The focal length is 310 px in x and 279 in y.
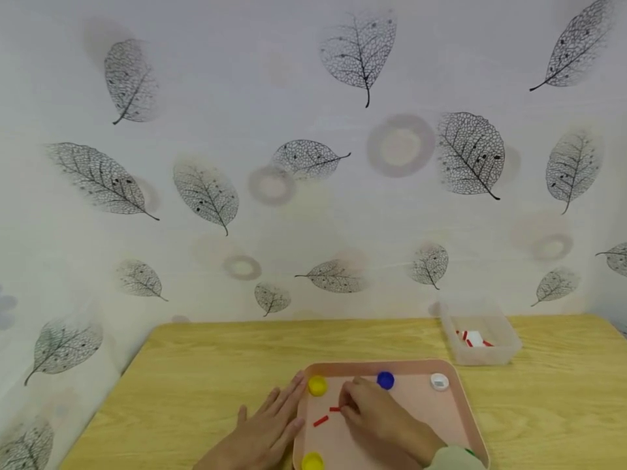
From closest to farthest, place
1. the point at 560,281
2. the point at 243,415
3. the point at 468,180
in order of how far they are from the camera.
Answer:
the point at 468,180
the point at 243,415
the point at 560,281

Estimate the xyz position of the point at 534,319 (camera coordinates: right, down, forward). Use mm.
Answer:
(471, 200, 627)

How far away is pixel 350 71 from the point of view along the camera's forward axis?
15.54 inches

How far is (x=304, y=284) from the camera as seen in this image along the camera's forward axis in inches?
24.78

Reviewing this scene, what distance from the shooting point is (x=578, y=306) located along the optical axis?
1.992 ft

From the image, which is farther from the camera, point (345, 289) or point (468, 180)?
point (345, 289)

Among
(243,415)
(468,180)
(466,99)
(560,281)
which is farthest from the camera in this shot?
(560,281)

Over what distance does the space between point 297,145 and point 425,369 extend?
0.483 m

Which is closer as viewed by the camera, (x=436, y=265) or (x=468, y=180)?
(x=468, y=180)

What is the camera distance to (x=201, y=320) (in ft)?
2.360

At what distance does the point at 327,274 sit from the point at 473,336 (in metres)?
0.324

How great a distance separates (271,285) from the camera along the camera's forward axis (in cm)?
64.0

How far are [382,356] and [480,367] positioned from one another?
7.05 inches

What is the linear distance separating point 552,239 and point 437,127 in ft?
1.073

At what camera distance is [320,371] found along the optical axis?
560 mm

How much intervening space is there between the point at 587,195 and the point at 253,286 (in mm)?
631

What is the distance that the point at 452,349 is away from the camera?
58.9 cm

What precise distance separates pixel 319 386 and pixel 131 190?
495mm

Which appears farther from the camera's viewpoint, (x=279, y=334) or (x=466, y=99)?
(x=279, y=334)

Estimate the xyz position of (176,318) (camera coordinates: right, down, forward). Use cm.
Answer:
(-30.4, 20.6, 71.3)

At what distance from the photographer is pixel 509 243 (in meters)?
0.542

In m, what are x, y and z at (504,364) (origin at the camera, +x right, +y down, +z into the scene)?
(0.355, 0.268, 0.551)

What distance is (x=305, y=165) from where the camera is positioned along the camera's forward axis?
47.3 centimetres
